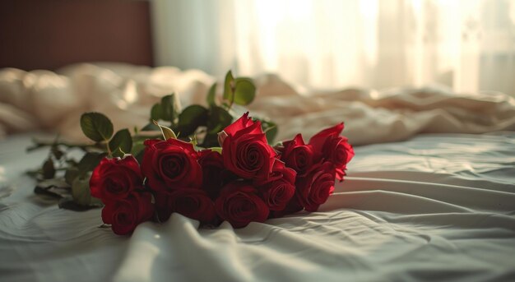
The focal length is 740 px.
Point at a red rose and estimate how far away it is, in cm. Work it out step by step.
Pixel: (247, 150)
Edges: (234, 122), (260, 178)
Size in pixels = √((260 − 234)² + (178 − 122)²) = 62 px
True size ≈ 6.1 cm
Distance = focal length × true size ÷ size in pixels = 740 × 6.1 ÷ 62 = 72.8 cm
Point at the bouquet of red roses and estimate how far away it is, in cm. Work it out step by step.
Pixel: (220, 177)
Edges: (92, 194), (351, 157)
Size in pixels = √((351 − 92)² + (194 − 157)²) = 262 px
True size ≈ 26.4 cm
Distance = focal length × true size ÷ size in pixels = 740 × 26.4 ÷ 262 = 74.6 cm
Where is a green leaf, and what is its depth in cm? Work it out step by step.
Pixel: (215, 125)
Edges: (206, 147), (222, 108)
Size in pixels = √((222 − 206)² + (147 − 108)²) = 42 px
True size ≈ 5.1 cm
Distance = focal length × true size ÷ size in pixels = 740 × 5.1 ÷ 42 = 89.9 cm
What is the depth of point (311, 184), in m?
0.776
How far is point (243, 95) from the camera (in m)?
0.941
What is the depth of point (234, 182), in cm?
76.3
